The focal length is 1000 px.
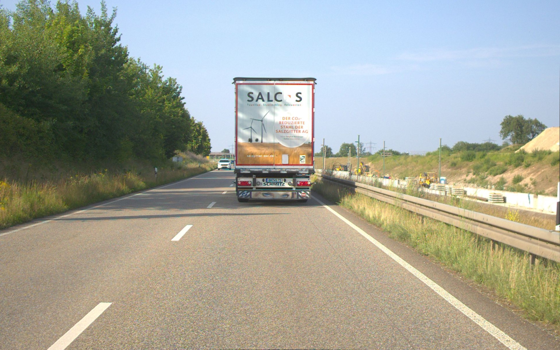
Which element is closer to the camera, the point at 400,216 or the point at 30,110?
the point at 400,216

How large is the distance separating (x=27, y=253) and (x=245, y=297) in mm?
6064

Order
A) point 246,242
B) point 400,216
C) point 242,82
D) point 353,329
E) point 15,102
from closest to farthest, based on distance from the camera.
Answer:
1. point 353,329
2. point 246,242
3. point 400,216
4. point 242,82
5. point 15,102

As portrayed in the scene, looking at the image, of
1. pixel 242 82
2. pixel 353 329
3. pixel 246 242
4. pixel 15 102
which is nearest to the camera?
pixel 353 329

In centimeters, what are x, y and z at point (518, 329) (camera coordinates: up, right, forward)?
(-140, 215, 894)

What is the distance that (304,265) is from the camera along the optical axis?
47.1ft

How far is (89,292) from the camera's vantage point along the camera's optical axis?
1135cm

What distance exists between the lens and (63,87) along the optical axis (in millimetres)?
50196

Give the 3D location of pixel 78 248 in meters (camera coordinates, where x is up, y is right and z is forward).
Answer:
(-1.30, -3.38, 16.94)

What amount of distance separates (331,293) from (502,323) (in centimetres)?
248

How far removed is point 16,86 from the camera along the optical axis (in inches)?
1850

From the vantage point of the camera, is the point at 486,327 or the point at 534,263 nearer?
the point at 486,327

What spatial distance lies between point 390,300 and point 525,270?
1949 mm

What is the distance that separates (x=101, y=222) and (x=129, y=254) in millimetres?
7708

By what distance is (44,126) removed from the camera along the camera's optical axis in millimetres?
45883

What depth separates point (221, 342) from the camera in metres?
8.36

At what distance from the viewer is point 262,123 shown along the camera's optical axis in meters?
30.8

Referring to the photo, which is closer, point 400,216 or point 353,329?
point 353,329

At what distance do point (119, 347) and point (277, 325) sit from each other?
1.76 meters

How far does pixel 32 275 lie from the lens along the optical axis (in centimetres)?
1311

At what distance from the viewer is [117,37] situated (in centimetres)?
5757

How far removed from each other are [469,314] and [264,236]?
9596 mm

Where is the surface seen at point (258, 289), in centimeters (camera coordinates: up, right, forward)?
(-138, -23, 1171)
